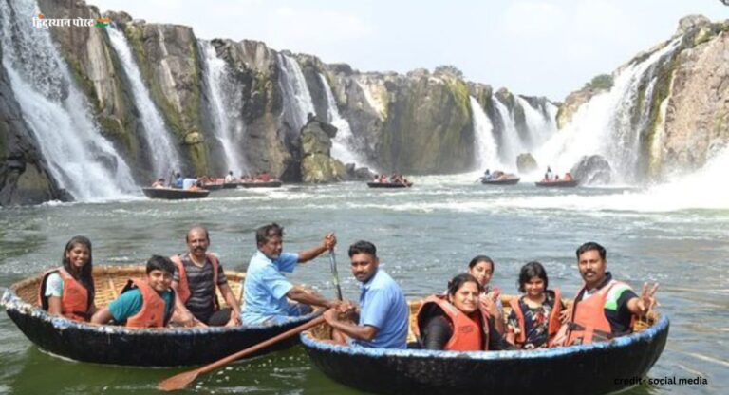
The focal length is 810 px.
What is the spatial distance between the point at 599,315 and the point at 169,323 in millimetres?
3734

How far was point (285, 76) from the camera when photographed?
186 ft

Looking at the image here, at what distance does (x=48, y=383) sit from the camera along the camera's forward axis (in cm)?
689

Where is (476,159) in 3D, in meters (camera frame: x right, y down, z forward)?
(10.75, -3.58, 77.75)

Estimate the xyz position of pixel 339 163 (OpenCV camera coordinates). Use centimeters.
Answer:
(-167, -224, 5397)

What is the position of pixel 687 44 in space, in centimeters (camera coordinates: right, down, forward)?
(1577, -748, 3969)

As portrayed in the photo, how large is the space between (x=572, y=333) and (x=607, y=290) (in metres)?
0.42

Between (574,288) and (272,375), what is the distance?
5.75 meters

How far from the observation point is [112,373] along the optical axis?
7.10 meters

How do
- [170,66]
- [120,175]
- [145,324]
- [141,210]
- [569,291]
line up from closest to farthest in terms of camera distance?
[145,324] → [569,291] → [141,210] → [120,175] → [170,66]

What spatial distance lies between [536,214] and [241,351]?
61.7 feet

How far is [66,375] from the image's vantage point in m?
7.10

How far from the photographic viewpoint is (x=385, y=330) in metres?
6.05

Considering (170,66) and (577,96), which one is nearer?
(170,66)

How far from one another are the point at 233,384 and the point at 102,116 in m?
31.4

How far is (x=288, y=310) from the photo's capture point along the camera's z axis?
304 inches

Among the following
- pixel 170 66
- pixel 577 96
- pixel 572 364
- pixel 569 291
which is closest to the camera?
pixel 572 364

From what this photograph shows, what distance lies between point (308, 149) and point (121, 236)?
34.2 m

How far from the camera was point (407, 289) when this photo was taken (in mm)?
11664

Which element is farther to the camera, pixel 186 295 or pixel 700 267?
pixel 700 267

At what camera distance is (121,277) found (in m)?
9.89

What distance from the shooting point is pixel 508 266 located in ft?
45.3

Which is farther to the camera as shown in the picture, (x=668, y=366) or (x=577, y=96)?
(x=577, y=96)
